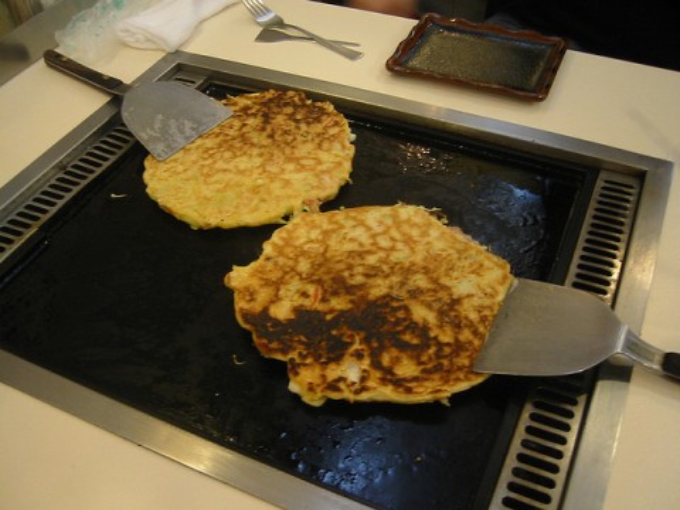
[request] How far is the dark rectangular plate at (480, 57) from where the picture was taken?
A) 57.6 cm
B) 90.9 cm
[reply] B) 90.9 cm
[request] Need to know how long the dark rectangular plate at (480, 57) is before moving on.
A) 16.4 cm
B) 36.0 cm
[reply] A) 16.4 cm
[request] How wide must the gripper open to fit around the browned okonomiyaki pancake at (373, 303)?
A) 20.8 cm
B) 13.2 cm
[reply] A) 20.8 cm
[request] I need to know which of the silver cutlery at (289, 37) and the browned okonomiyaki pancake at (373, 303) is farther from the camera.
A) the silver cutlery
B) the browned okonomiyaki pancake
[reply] A) the silver cutlery
